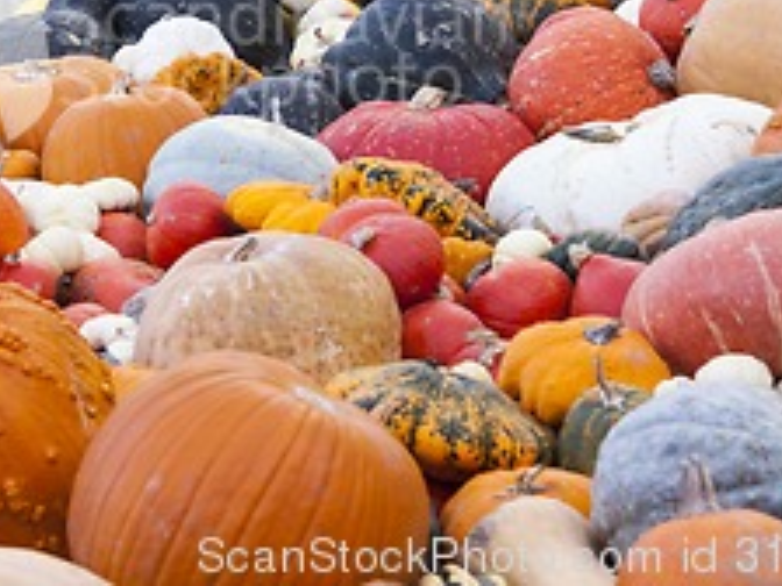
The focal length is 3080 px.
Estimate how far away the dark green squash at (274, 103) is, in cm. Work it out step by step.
Endpoints: (237, 88), (342, 114)
Physical size ≈ 20.3 cm
Apparent size = √((342 − 237)² + (114 − 88)²) = 108 px
Distance = focal length × physical size / apparent size = 3080 × 20.3 / 108 = 578.9 cm
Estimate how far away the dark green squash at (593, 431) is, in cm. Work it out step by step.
Endpoints: (622, 385), (561, 467)
Physical size ≈ 14.1 cm
Apparent size = √((622 − 561)² + (467 − 385)²) = 102 px
Distance = focal length × physical size / apparent size = 3080 × 14.1 / 102 = 425.8 cm
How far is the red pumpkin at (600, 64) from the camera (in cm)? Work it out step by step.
Endpoints: (506, 92), (666, 57)
Physical size ≈ 29.8 cm
Apparent size = √((666 − 506)² + (92 − 57)²) = 164 px
Distance = focal length × physical size / apparent size = 3080 × 29.8 / 164 = 559.7 cm
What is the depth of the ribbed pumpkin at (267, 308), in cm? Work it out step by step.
Endpoints: (142, 300), (402, 320)
Physical size ≈ 38.1 cm
Apparent size = √((402 − 142)² + (320 − 300)²) = 261 px
Distance = focal length × physical size / apparent size = 3080 × 38.1 / 261 = 449.6 cm
